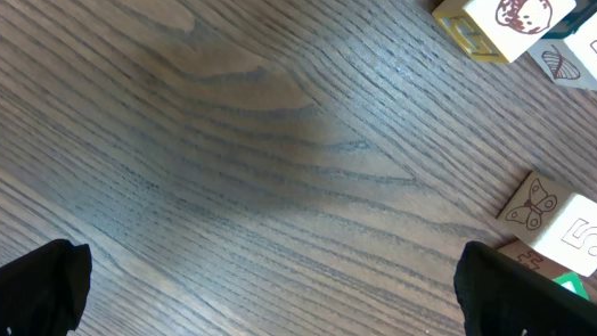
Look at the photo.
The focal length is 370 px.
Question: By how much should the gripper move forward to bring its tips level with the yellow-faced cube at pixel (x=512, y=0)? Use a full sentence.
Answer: Along where the gripper points, the separation between its tips and the yellow-faced cube at pixel (x=512, y=0) is 75 mm.

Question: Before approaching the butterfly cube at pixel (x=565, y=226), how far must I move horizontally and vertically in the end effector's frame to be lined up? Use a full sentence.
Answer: In the end effector's frame, pointing the fingers straight at the butterfly cube at pixel (x=565, y=226) calls for a shift of 134 mm right and 34 mm down.

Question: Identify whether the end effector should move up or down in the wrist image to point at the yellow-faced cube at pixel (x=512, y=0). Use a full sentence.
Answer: To line up on the yellow-faced cube at pixel (x=512, y=0), the camera view shows the gripper should go up.

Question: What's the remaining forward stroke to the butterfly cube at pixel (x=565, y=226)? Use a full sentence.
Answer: The axial distance from the jaws to the butterfly cube at pixel (x=565, y=226) is 54 mm.

